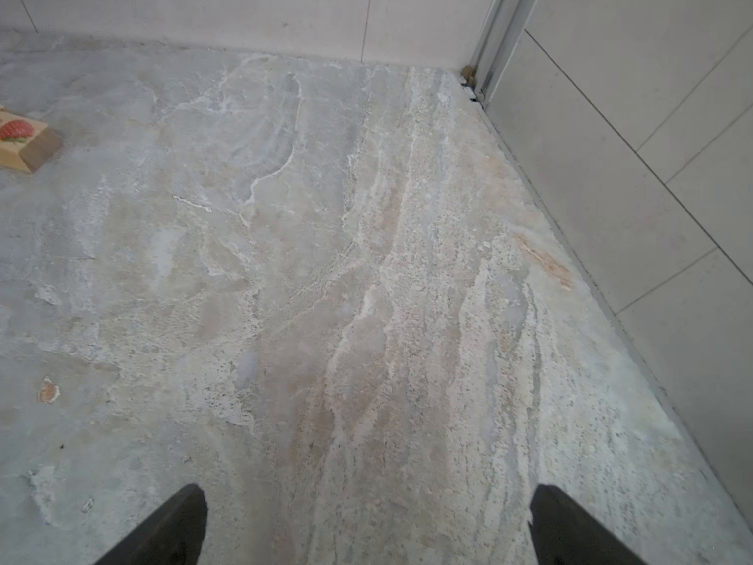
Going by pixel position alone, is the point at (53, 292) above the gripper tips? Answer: Yes.
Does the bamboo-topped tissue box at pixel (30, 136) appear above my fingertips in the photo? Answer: Yes.
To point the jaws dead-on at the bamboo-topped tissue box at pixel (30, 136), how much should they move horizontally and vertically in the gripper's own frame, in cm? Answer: Go 21.3 cm to the left and 8.5 cm up.
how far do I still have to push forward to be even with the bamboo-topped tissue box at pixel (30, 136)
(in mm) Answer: 168 mm.
